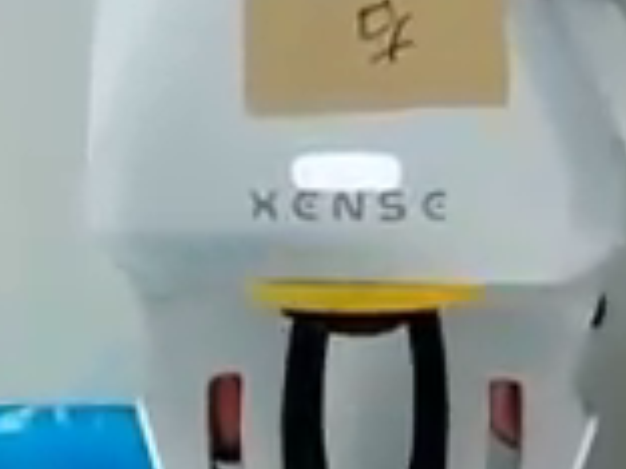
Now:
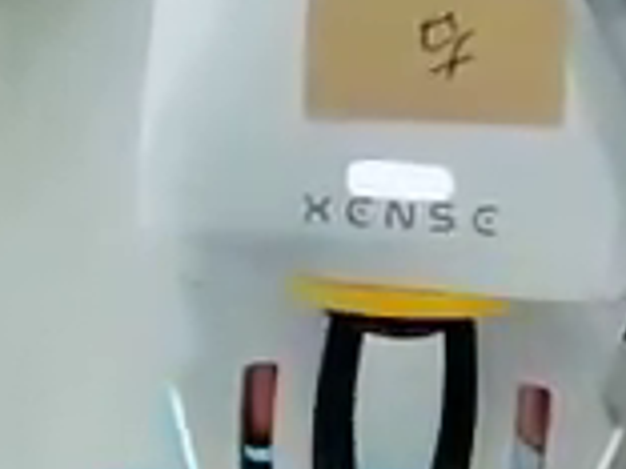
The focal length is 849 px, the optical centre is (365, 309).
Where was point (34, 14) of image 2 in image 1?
out of view
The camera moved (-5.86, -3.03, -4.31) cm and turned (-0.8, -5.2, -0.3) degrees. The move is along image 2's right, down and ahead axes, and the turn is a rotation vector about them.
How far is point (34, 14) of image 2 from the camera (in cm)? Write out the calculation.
In image 1: out of view, so can't triangulate
Estimated depth ≈ 50.2 cm
